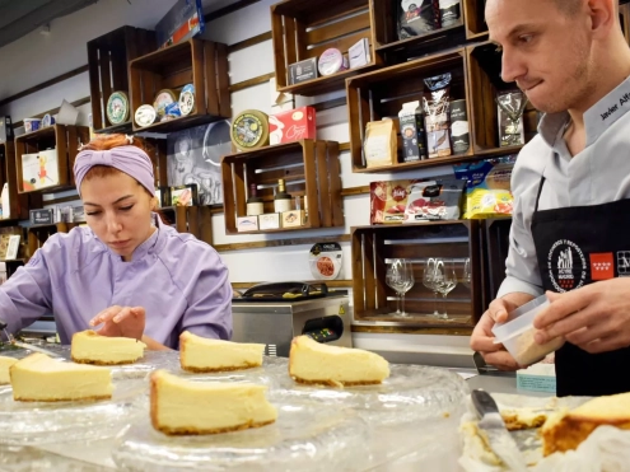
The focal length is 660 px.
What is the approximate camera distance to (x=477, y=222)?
3.07 m

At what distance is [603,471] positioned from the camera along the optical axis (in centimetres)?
62

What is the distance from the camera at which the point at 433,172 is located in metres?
3.46

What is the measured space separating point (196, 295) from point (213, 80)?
2.50 meters

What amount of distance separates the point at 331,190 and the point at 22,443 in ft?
9.86

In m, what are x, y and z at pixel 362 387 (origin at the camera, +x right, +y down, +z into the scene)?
(0.08, 0.25, 1.07)

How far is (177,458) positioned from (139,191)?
1.46 metres

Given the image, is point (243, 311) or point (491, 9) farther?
point (243, 311)

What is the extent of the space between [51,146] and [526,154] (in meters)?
5.16

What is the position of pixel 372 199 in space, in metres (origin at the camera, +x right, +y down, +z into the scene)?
(0.31, -0.20, 3.58)

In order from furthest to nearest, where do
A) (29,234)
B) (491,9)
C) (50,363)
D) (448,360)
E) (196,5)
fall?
(29,234)
(196,5)
(448,360)
(491,9)
(50,363)

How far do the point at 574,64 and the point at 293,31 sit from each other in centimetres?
267

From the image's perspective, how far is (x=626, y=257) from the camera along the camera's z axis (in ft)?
4.57

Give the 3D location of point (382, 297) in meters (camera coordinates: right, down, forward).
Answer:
(0.37, 0.34, 3.63)

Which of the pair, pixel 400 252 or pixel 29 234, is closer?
pixel 400 252

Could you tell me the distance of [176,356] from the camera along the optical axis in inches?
60.5

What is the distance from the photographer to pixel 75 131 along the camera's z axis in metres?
5.45

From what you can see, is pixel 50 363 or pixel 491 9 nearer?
pixel 50 363

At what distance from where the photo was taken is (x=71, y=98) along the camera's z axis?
5684mm

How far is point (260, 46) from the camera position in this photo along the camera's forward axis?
4185 mm

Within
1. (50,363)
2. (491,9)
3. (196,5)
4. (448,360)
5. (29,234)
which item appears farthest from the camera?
(29,234)

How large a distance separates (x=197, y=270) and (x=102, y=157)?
0.46m

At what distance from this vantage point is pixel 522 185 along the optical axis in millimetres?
1709
